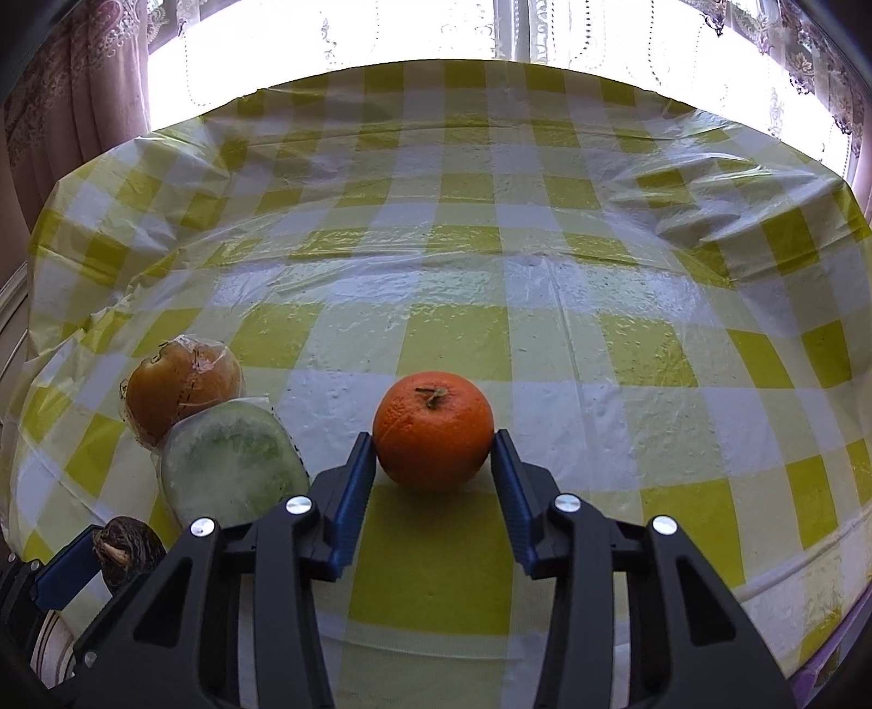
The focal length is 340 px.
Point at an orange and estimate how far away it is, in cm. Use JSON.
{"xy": [433, 430], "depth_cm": 10.3}
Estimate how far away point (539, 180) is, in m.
0.318
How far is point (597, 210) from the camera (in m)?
0.290
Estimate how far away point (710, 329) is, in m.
0.176
